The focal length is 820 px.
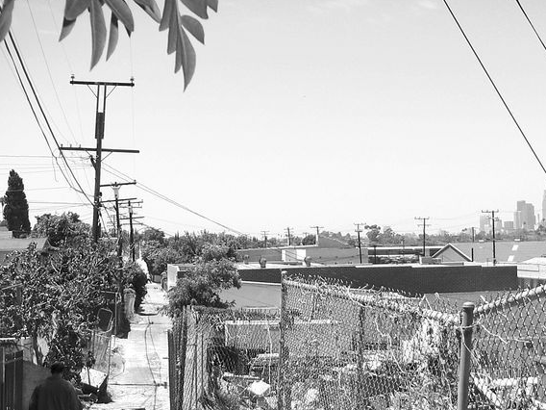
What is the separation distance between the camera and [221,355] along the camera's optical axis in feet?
63.4

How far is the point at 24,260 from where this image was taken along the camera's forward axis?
1897cm

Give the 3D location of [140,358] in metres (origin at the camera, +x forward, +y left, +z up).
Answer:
(27.37, 4.27, -5.04)

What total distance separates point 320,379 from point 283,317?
130cm

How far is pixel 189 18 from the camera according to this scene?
2.07 meters

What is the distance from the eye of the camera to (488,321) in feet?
13.0

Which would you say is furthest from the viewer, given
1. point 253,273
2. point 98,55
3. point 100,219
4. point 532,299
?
point 253,273

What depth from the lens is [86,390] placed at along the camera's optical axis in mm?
16730

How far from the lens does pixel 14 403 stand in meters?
14.7

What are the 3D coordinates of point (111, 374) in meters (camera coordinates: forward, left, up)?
(22.61, 4.29, -4.59)

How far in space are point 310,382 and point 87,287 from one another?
13322 mm

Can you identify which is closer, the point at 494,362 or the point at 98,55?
the point at 98,55

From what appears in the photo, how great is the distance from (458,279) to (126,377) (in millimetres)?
25827

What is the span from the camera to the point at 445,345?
4126 mm

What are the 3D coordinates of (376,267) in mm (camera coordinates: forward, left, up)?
(45199, -5785, -3469)

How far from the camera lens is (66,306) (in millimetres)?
17674

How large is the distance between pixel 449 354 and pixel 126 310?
1491 inches

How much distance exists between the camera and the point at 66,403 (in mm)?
10440

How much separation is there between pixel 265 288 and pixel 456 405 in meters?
40.1

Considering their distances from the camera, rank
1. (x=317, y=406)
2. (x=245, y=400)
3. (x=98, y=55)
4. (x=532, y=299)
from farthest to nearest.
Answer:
1. (x=245, y=400)
2. (x=317, y=406)
3. (x=532, y=299)
4. (x=98, y=55)

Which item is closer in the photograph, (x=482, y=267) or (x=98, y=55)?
(x=98, y=55)

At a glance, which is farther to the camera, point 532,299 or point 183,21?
point 532,299

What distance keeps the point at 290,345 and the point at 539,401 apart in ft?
12.0
